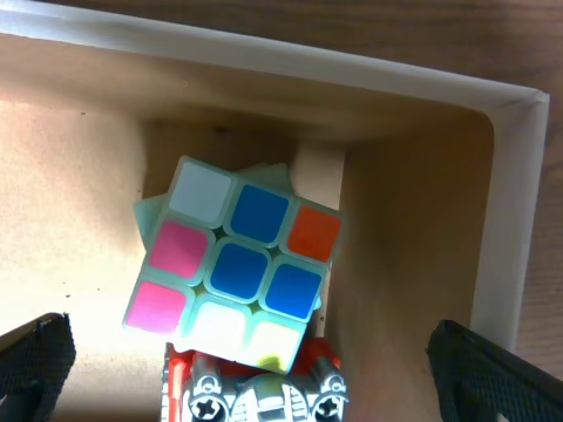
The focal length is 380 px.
Q: Measure how far the spot at pixel (201, 280) and the colourful puzzle cube at (235, 263) are from each other. Round it.
A: Roughly 1 centimetre in a straight line.
Q: Relative to the spot at pixel (201, 280), how far back does the spot at pixel (355, 18) sit? Round it.
A: About 7 centimetres further away.
Q: hey which is further back, the spot at pixel (462, 174) or the spot at pixel (156, 189)
A: The spot at pixel (156, 189).
